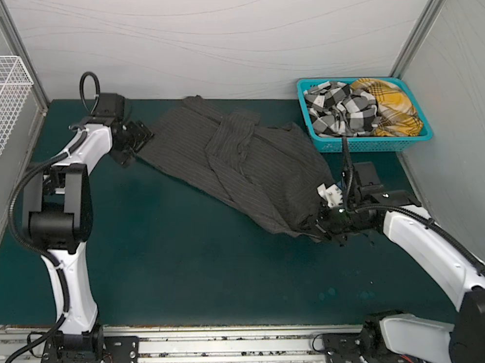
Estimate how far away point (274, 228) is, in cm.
85.4
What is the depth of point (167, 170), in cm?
105.3
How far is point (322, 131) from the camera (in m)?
1.09
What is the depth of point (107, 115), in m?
0.82
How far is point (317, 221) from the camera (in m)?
0.74
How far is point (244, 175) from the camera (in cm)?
104.0
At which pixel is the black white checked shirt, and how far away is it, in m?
(336, 109), 1.119 m
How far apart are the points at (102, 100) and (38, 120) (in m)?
0.54
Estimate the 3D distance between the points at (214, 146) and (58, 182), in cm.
58.9
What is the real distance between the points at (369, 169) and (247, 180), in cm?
37.6
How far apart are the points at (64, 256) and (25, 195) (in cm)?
11.5
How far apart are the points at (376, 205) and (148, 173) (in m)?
0.65
